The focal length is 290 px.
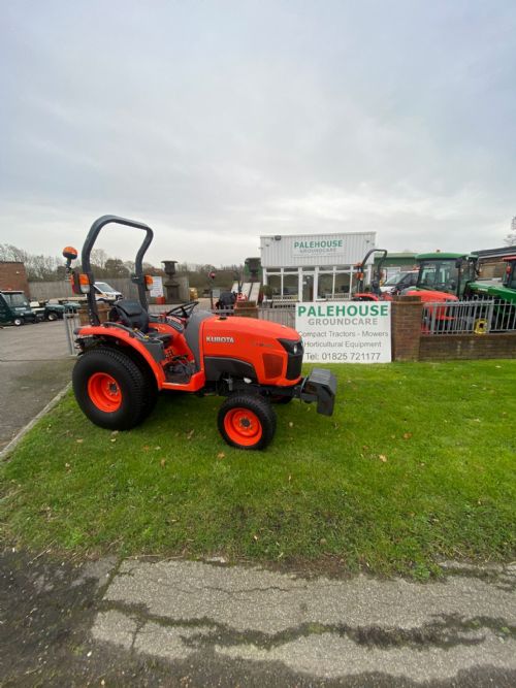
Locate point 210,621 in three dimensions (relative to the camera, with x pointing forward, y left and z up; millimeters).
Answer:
(1493, 247, -1431)

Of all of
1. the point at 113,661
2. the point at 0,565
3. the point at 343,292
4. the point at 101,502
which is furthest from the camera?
the point at 343,292

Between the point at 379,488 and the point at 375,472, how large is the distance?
193 millimetres

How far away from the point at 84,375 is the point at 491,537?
12.5 feet

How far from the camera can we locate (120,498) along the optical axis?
90.1 inches

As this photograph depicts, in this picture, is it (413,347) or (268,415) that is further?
(413,347)

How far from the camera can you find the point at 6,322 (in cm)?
1422

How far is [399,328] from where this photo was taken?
575cm

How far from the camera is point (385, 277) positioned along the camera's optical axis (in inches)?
897

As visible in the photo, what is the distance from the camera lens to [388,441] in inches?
119

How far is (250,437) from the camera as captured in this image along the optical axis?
2.93 m

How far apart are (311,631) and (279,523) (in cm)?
63

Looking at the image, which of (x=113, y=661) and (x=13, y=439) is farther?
(x=13, y=439)

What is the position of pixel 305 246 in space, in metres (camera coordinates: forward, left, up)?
(16.00, -2.65, 5.41)

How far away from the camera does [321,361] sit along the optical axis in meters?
6.03

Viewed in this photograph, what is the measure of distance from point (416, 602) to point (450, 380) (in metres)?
3.99

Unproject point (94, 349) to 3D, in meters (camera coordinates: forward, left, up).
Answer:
(3.23, 1.83, -0.06)

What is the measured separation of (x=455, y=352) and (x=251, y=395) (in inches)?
201

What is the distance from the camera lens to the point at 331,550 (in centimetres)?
184

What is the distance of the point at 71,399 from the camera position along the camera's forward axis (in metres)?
4.16

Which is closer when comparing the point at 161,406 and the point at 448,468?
the point at 448,468

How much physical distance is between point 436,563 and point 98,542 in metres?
2.15

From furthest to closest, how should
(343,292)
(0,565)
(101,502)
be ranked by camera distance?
(343,292)
(101,502)
(0,565)
